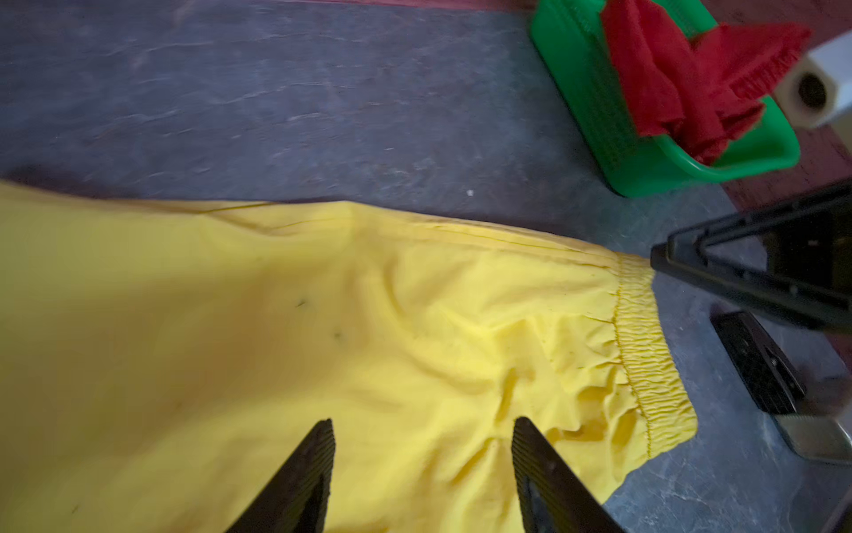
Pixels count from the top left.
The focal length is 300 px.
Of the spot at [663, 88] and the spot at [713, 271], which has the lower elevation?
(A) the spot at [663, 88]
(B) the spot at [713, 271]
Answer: (A)
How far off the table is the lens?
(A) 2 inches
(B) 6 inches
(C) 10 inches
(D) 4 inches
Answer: (C)
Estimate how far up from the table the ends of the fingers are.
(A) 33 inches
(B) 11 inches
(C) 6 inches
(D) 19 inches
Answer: (C)
